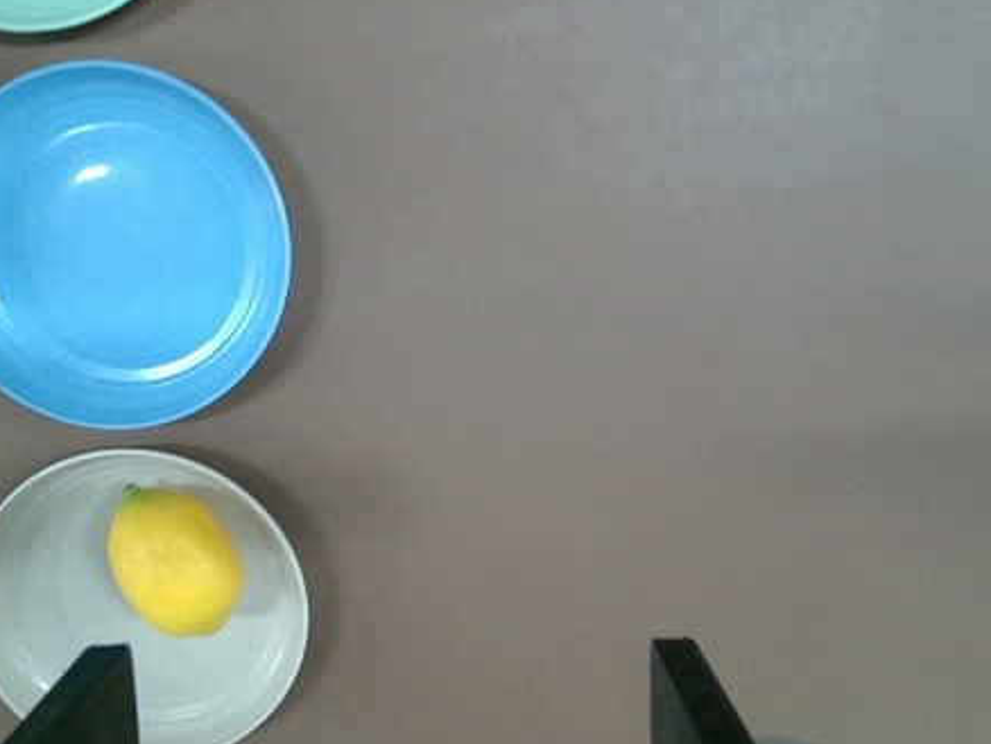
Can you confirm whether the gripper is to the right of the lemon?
Yes
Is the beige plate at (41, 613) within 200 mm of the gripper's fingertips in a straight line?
No
